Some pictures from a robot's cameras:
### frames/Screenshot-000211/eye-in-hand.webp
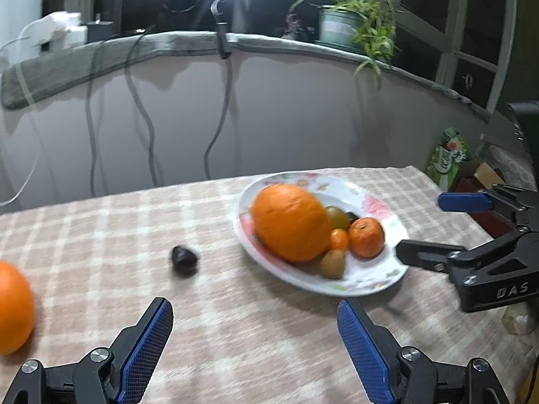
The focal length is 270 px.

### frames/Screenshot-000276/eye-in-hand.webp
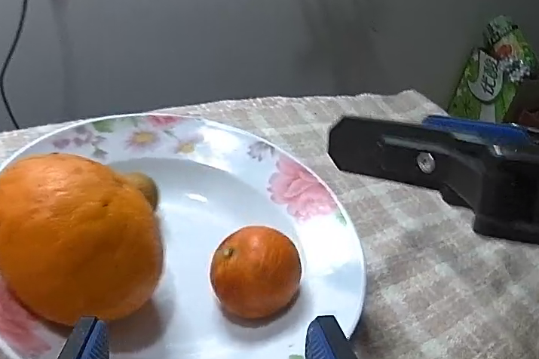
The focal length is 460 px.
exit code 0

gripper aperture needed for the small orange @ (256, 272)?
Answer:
roughly 0.04 meters
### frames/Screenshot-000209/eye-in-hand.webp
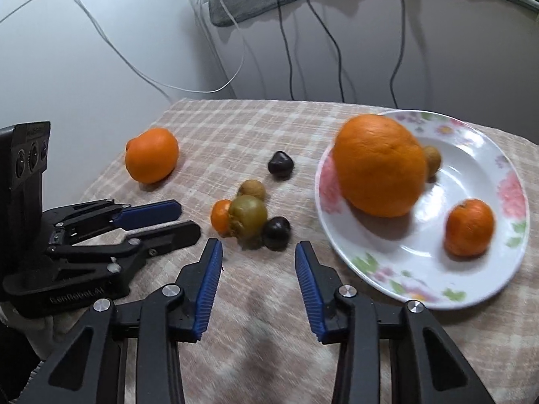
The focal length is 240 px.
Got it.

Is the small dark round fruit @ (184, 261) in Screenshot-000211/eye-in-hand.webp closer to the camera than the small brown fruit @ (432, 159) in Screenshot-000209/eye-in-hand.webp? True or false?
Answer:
false
